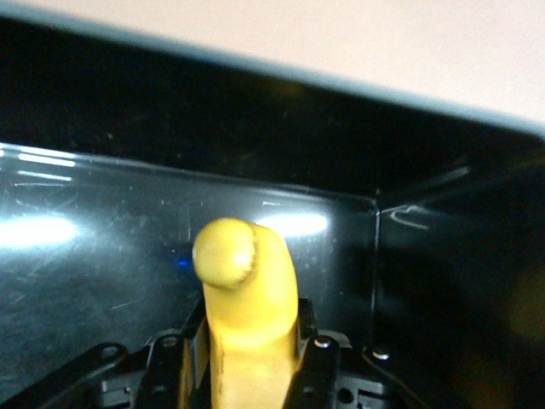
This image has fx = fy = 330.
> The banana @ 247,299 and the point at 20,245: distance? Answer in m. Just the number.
0.116
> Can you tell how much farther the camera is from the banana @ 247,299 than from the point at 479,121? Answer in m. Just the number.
0.021
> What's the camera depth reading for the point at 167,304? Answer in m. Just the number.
0.166
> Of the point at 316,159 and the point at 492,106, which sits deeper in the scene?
point at 492,106
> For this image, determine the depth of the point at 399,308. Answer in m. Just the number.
0.175
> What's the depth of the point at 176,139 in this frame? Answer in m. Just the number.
0.139
